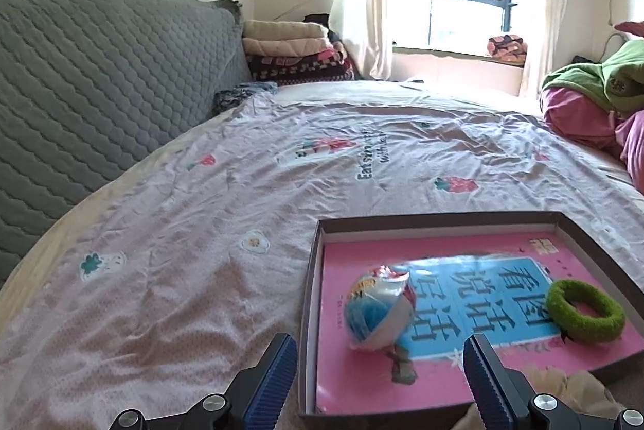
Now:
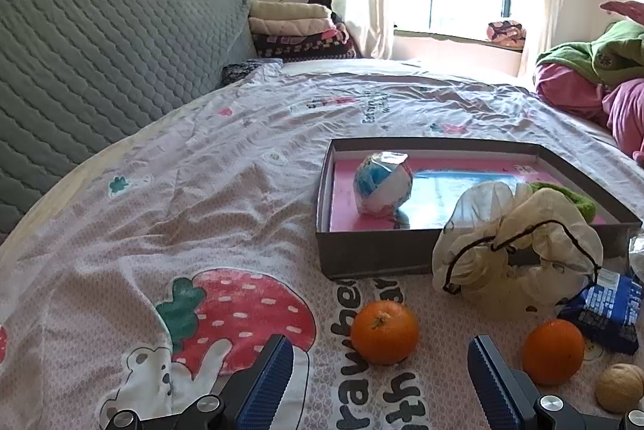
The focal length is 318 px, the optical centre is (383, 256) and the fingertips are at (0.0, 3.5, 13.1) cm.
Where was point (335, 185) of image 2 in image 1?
[323, 291]
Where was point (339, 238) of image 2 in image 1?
[326, 417]
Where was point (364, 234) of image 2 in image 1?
[356, 415]
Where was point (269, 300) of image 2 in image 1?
out of view
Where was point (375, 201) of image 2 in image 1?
[369, 345]
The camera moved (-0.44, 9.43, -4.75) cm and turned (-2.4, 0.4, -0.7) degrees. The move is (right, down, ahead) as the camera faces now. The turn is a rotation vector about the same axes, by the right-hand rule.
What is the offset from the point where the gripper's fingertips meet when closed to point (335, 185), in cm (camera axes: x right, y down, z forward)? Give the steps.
Same point in image 1: (323, 291)
Lens distortion: small
Without the rotation = (323, 291) rotated by (2.4, -0.4, 0.7) degrees = (321, 277)
Disparity in y = 277 − 185 = 92 px
Pixels from centre = 277 − 256 = 21 px
Depth = (focal length × move down − pixels from centre × move ahead) / disparity = (318 × 9.43 − 21 × (-4.75)) / 92 = (2998.74 − (-99.75)) / 92 = 3098.49 / 92 = 33.7 cm
Right of the camera ≈ -5.2 cm
Down from the camera ≈ -7.7 cm
Offset = (right, down, depth) − fingertips = (-5.2, -7.7, 33.7) − (0.0, 3.5, 13.1) = (-5.2, -11.2, 20.6) cm
Would the fingertips close on that exact spot? no
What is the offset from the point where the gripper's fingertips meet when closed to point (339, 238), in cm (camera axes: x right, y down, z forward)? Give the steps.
Same point in image 1: (326, 417)
Lens distortion: too large to triangulate
Depth ≈ 20.8 cm
Right of the camera = (x − centre x) × depth / focal length = (339 − 383) × 20.8 / 318 = -2.9 cm
Down from the camera = (y − centre y) × depth / focal length = (238 − 256) × 20.8 / 318 = -1.2 cm
Offset = (right, down, depth) − fingertips = (-2.9, -1.2, 20.8) − (0.0, 3.5, 13.1) = (-2.9, -4.7, 7.7) cm
Would the fingertips close on that exact spot? no
